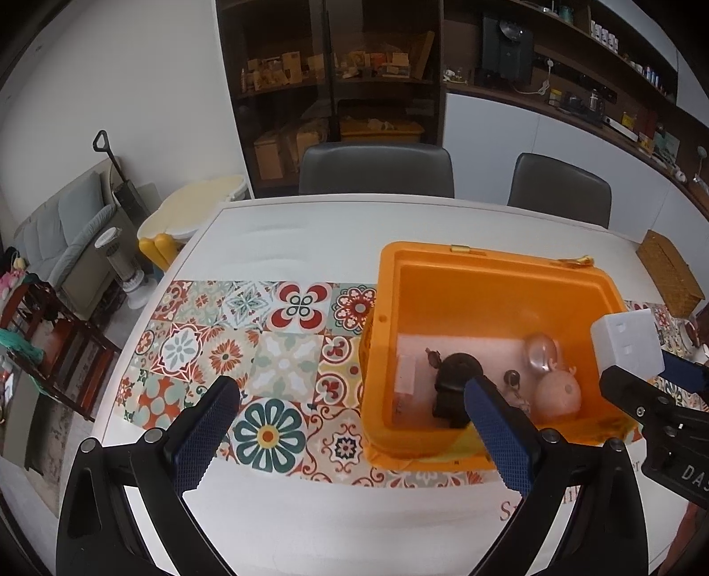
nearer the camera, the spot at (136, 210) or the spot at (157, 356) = the spot at (157, 356)
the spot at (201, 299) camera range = 43 cm
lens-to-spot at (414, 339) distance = 35 cm
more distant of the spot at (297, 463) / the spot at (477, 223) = the spot at (477, 223)
